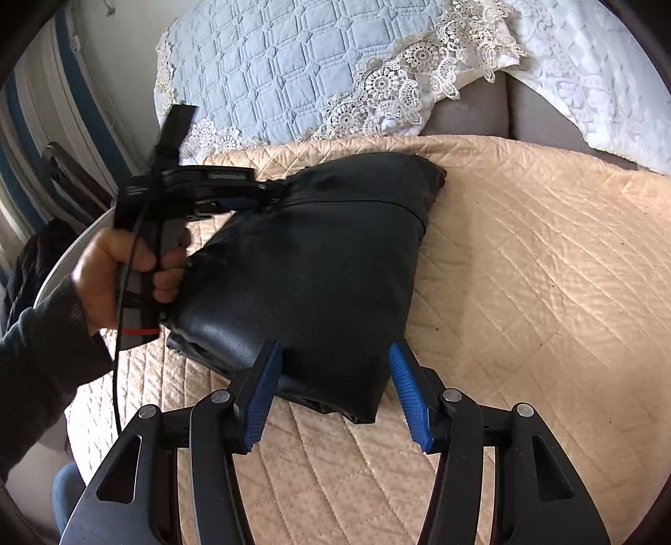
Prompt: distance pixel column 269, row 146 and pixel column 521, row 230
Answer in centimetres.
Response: 37.3

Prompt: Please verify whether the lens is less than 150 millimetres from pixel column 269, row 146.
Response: no

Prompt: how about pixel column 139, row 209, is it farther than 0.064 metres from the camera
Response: yes

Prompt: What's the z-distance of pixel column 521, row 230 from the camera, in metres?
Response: 0.205

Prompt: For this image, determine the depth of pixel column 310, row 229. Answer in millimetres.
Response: 185

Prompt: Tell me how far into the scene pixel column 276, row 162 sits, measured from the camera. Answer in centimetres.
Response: 36.4

